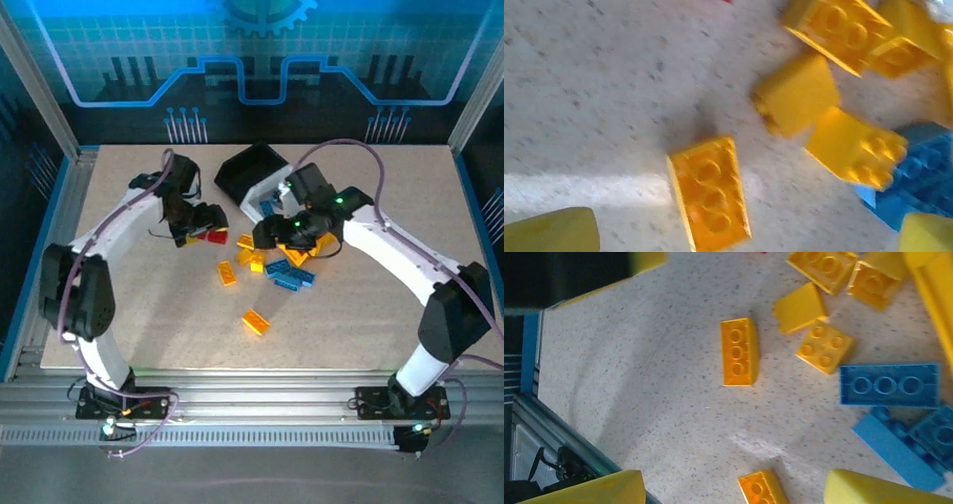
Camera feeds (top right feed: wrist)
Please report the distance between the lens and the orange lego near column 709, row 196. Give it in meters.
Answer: 0.202 m
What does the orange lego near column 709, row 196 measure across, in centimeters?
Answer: 3.4 cm
